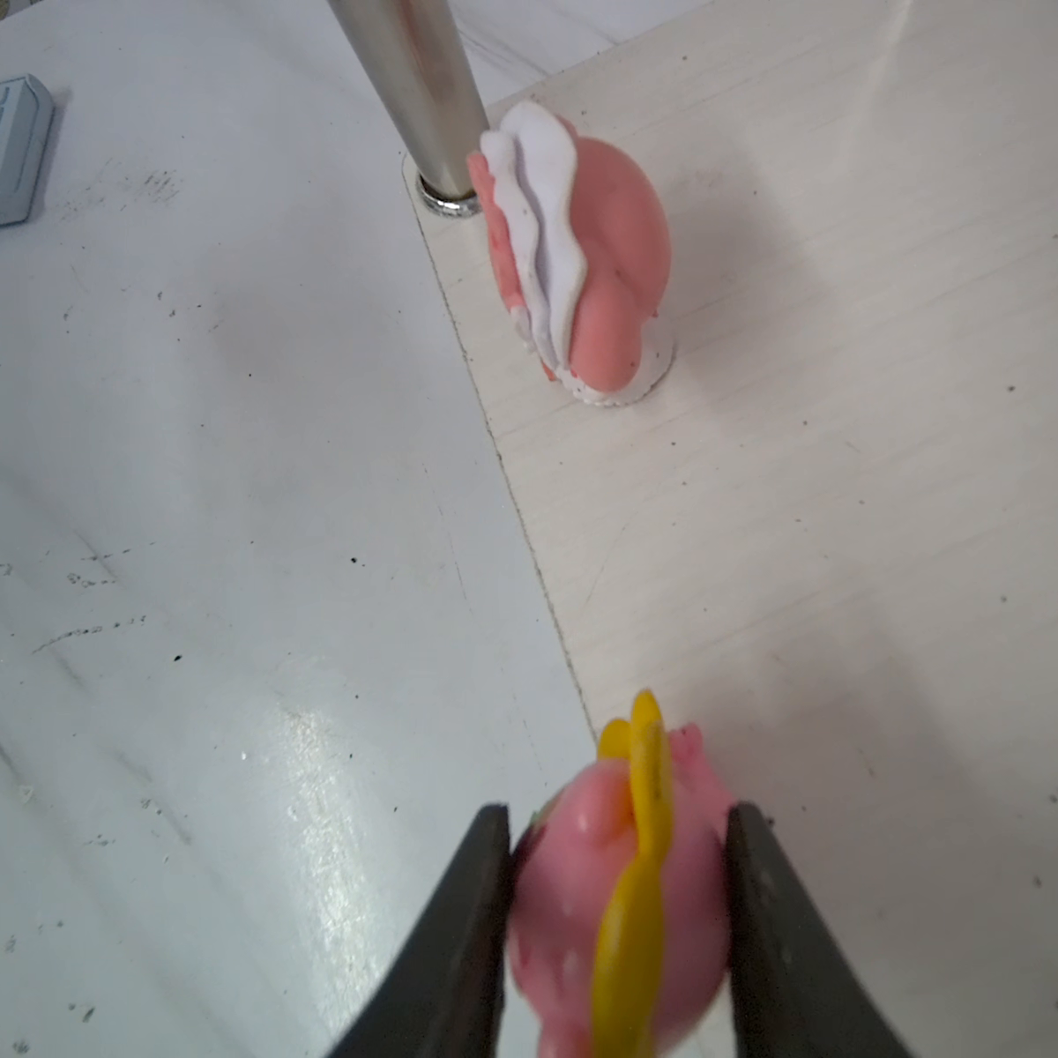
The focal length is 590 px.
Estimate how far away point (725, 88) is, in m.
0.18
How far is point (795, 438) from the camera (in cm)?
14.8
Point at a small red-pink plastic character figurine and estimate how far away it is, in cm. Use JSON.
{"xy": [578, 233], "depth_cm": 10.7}
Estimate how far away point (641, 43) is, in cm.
19.2
